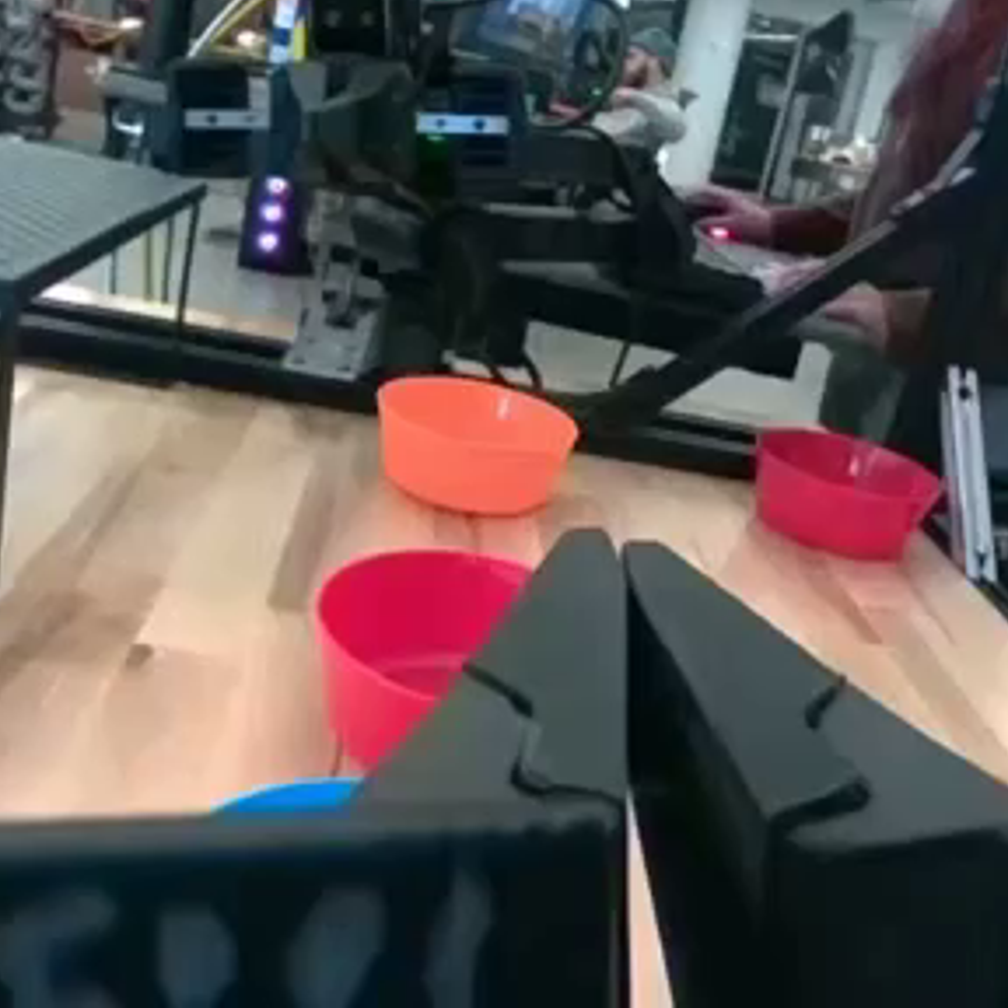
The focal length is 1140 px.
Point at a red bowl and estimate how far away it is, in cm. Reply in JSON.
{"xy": [848, 498], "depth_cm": 65.6}
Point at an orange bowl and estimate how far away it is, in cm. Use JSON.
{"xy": [474, 442], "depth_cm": 59.9}
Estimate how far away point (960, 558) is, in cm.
68.9
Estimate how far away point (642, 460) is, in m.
0.724
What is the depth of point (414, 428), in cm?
60.2
